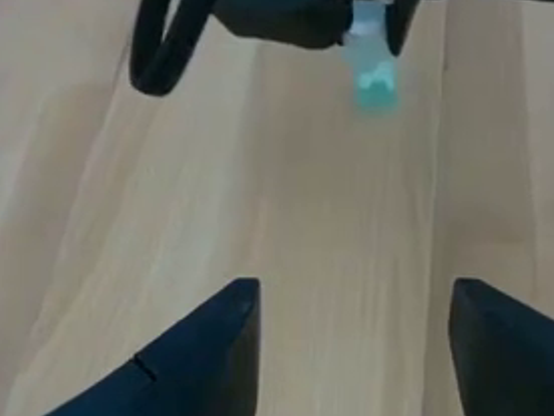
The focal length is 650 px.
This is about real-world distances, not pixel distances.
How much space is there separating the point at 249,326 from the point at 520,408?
37 millimetres

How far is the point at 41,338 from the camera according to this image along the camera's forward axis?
0.330 m

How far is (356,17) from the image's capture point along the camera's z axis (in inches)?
11.89

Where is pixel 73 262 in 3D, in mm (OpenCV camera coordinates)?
(-108, 29, 348)

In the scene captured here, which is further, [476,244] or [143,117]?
[143,117]

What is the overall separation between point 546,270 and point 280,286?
141mm

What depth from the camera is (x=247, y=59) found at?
1.284 ft

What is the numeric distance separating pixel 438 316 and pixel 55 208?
0.830ft

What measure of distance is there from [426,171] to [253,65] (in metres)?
0.127

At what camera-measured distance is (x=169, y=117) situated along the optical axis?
382 millimetres

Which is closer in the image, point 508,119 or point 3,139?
point 508,119

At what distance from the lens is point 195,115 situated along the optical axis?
1.243 feet

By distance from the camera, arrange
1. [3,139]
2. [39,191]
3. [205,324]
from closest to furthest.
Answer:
1. [205,324]
2. [39,191]
3. [3,139]

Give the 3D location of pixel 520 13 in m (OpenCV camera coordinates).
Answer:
(0.160, -0.128, 0.421)

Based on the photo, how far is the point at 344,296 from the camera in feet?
1.001

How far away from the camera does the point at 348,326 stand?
0.298 metres

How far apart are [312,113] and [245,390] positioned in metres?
0.281

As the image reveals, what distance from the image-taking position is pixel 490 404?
0.088 m

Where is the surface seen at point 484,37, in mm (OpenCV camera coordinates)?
(135, -111, 418)

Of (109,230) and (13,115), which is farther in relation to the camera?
(13,115)

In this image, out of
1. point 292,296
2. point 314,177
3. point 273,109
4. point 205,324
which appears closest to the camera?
point 205,324

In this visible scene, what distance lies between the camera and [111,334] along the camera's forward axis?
322mm

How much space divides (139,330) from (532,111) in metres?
0.257
